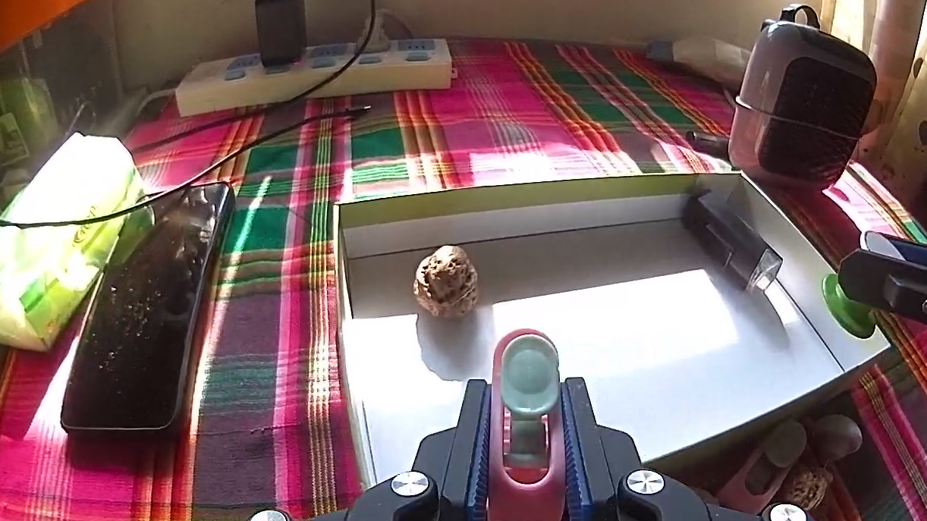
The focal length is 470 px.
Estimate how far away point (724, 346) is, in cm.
21.4
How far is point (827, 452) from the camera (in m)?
0.16
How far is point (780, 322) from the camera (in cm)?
23.0
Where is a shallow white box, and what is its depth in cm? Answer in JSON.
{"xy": [601, 365], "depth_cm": 19.8}
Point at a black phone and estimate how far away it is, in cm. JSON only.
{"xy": [149, 312], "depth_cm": 16.9}
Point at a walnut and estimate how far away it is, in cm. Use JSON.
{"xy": [447, 282], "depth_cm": 18.8}
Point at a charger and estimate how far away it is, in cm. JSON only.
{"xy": [281, 23], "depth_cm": 31.5}
